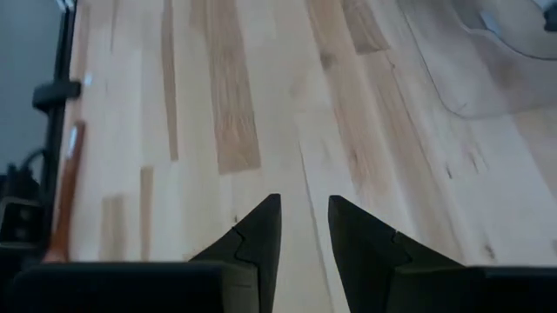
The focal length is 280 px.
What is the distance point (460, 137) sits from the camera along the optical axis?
0.287 metres

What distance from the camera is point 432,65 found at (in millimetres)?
317

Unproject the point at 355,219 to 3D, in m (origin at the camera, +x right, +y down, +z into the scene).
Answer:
(0.022, 0.018, 0.081)

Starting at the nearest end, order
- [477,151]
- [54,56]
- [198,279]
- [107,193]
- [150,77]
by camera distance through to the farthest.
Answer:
[198,279] < [477,151] < [107,193] < [150,77] < [54,56]

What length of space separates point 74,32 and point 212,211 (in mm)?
334

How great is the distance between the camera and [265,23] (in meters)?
0.362

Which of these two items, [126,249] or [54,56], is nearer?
[126,249]

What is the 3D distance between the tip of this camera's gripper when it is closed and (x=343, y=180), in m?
0.183

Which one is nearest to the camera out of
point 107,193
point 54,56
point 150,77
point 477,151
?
point 477,151

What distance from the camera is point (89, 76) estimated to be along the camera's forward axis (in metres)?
0.362

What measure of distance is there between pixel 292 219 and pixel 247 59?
0.658 feet

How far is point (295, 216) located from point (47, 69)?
0.379 m

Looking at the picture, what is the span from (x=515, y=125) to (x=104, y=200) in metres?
0.435

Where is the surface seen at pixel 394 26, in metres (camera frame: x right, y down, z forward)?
(0.140, -0.159, 0.341)

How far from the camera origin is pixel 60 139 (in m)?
0.335

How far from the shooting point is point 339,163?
291 millimetres

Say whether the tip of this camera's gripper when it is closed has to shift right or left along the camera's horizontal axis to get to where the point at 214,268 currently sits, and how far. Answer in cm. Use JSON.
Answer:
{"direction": "left", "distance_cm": 1.9}

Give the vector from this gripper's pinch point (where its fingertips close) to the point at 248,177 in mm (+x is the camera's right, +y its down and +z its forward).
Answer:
(-42, 2, 186)

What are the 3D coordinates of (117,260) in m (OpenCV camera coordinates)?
(-0.160, 0.102, 0.280)

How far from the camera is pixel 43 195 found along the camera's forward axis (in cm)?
31.0

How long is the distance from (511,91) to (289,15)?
26.7 cm

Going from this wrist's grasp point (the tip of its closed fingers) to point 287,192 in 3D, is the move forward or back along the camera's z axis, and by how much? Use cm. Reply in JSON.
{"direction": "forward", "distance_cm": 17.7}

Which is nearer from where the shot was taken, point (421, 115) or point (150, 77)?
point (421, 115)

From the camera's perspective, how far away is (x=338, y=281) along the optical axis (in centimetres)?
25.4

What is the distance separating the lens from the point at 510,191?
26.4 centimetres

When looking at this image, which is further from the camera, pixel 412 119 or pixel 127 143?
pixel 127 143

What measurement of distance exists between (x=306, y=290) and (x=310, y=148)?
13.8cm
